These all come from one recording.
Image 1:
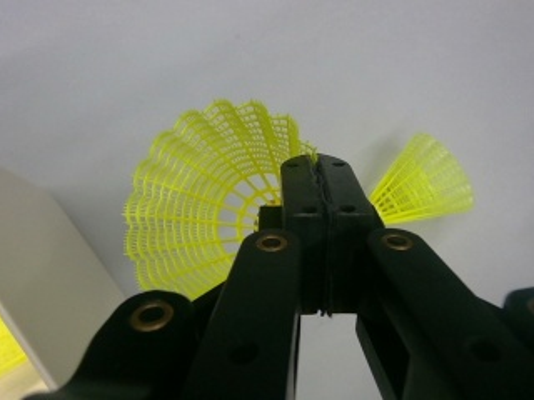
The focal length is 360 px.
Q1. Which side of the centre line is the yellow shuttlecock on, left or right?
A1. right

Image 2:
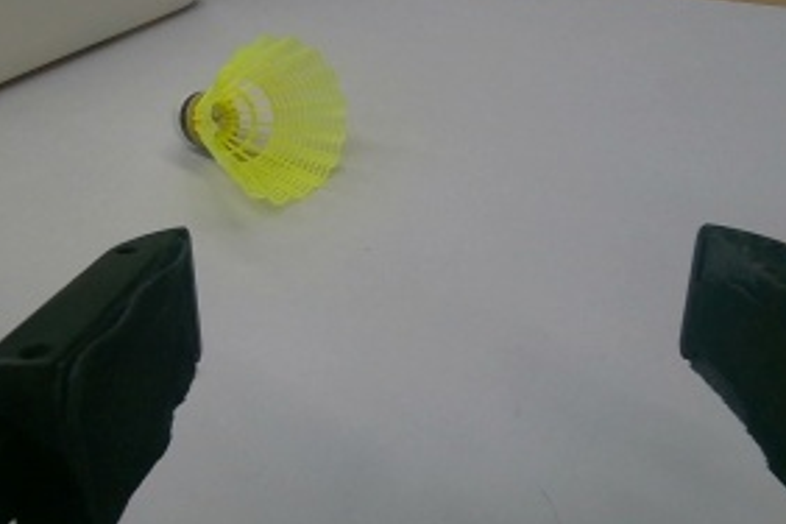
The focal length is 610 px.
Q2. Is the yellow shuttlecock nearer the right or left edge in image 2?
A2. left

